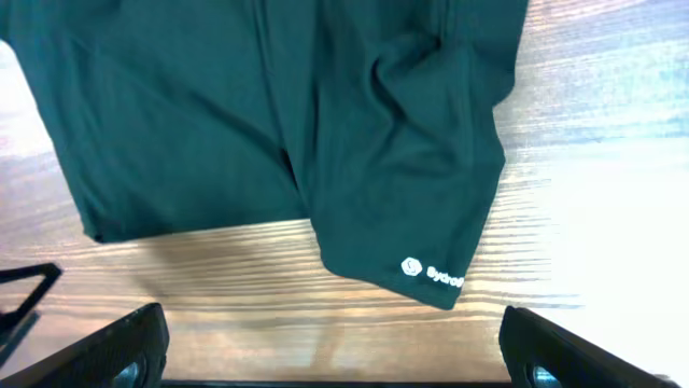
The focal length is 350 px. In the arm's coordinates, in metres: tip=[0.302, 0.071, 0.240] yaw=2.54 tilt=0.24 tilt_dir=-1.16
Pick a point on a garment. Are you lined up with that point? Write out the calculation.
Garment: pixel (240, 112)
Where the gripper would land: (396, 153)
Error right in the picture ≈ -0.159 m
Error up in the picture ≈ 0.033 m
Picture right, in the arm's axes = (cos(yaw), sin(yaw)) = (cos(2.54), sin(2.54)) = (-0.824, 0.566)
Picture up, in the arm's axes = (-sin(yaw), cos(yaw)) = (-0.566, -0.824)
Move = error right × picture right + error up × picture up = -0.159 × (-0.824, 0.566) + 0.033 × (-0.566, -0.824) = (0.112, -0.117) m
Goal = tip + move = (0.302, 0.071) + (0.112, -0.117) = (0.414, -0.046) m
Length of the move = √(0.112² + (-0.117)²) = 0.162 m
Lined up (within 0.02 m)? 0.162 ≥ 0.02, so no
